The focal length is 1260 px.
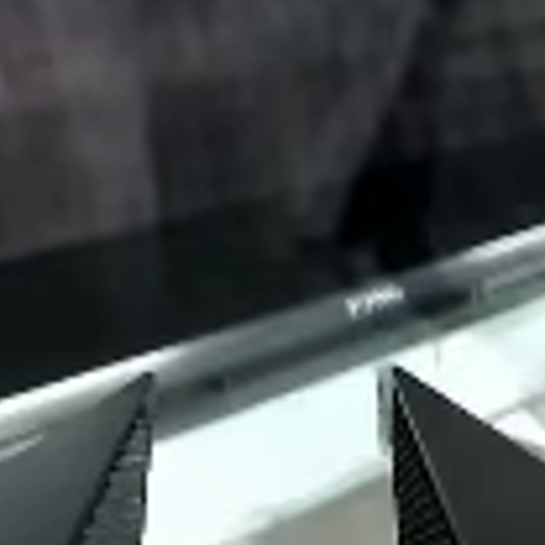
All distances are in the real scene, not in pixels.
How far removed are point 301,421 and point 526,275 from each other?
0.426 feet

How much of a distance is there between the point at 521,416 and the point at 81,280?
0.700 ft

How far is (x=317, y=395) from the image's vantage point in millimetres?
455

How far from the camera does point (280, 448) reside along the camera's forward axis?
0.445m

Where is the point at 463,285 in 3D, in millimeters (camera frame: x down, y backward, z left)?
(5, -501, -76)

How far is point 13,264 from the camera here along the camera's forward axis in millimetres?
383

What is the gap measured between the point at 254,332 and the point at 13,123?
0.387 ft

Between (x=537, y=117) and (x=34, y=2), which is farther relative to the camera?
(x=537, y=117)

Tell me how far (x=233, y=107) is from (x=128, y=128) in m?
0.042

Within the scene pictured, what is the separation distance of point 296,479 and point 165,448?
5.8cm

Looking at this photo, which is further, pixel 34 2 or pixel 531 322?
pixel 531 322

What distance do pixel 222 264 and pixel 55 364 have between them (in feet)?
0.228

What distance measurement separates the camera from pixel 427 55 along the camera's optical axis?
47.5 centimetres

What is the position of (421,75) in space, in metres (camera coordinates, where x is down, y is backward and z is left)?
(-0.075, -0.475, -0.057)

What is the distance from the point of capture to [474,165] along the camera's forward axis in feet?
1.636

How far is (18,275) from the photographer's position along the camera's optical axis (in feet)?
1.260

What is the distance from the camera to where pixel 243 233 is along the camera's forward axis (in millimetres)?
435

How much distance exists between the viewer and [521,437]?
0.524m

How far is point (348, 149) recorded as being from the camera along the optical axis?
458 millimetres

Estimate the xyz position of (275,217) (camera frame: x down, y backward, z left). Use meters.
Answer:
(-0.019, -0.442, -0.001)
